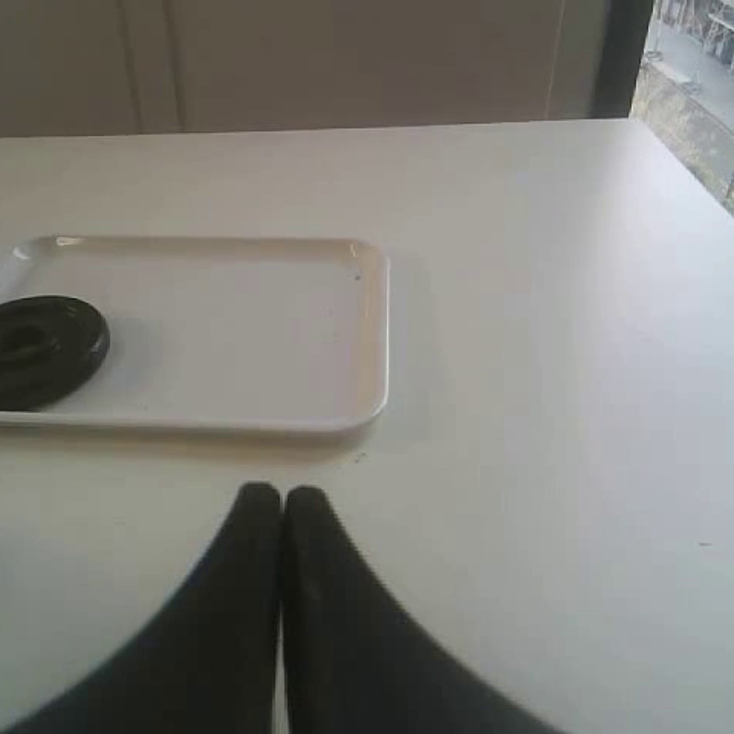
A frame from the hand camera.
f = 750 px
> Figure out whether the tray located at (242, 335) lies left or right of the hand. Tell me briefly.
Left!
> Going 18 cm along the direction the fingers point: short of the tray still?
Yep.
